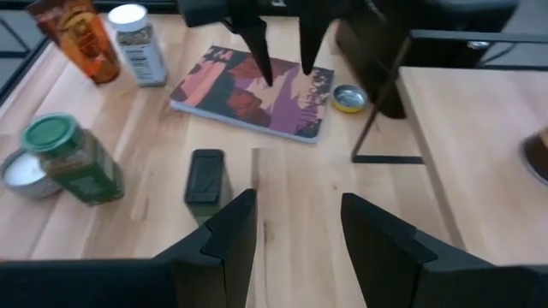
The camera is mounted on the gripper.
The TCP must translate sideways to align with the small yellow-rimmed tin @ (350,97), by 10.2 centimetres to the right.
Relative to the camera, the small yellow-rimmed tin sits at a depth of 42.1 centimetres.
